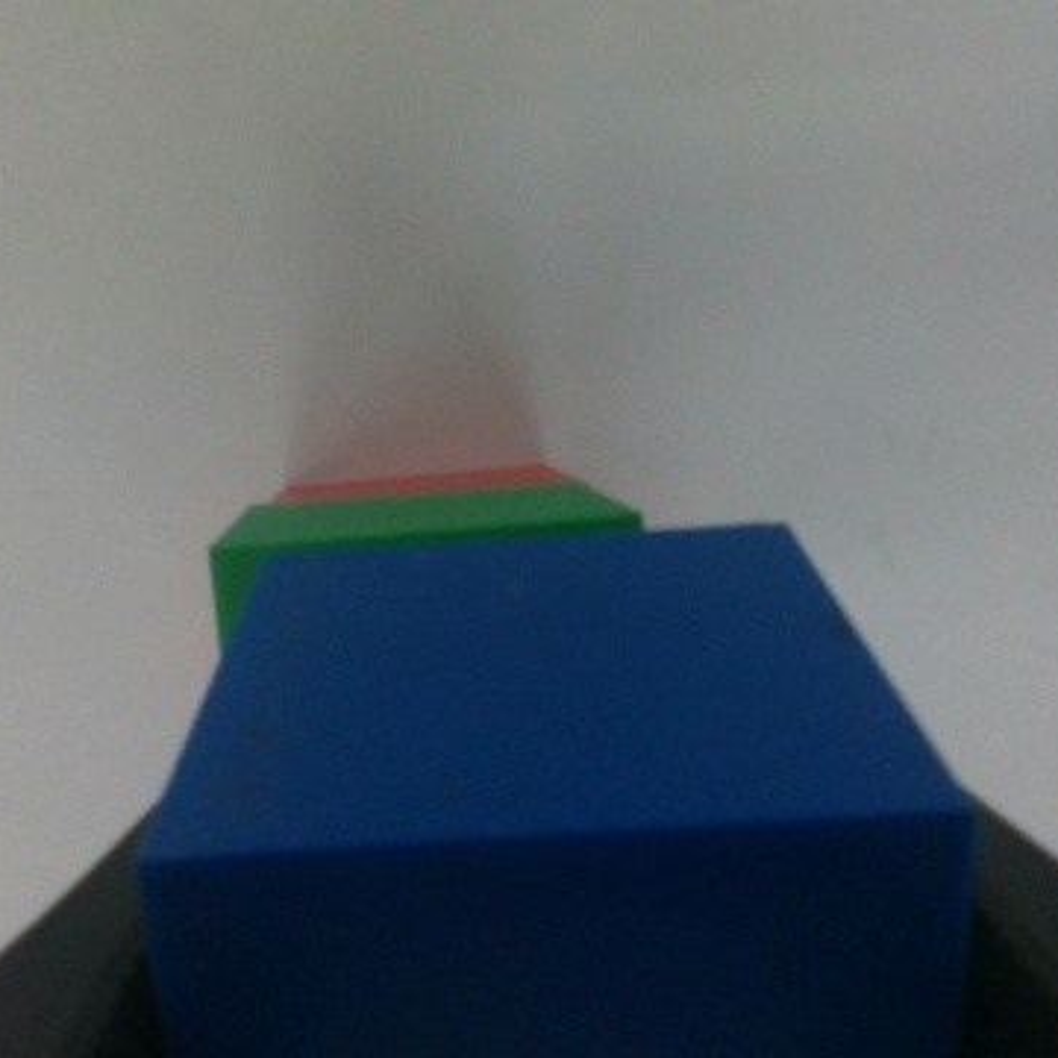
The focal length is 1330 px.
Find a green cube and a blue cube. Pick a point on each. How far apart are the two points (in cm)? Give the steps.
Green cube: at (553, 509), depth: about 19.8 cm
Blue cube: at (565, 818), depth: about 8.4 cm
Gap across the image: about 2.2 cm
Depth gap = 19.8 - 8.4 = 11.4 cm
Straight-line distance = sqrt(gap across the image^2 + depth gap^2) = sqrt(2.2^2 + 11.4^2) = 11.6 cm
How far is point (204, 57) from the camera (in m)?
0.25
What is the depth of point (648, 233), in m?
0.25
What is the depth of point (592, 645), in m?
0.11
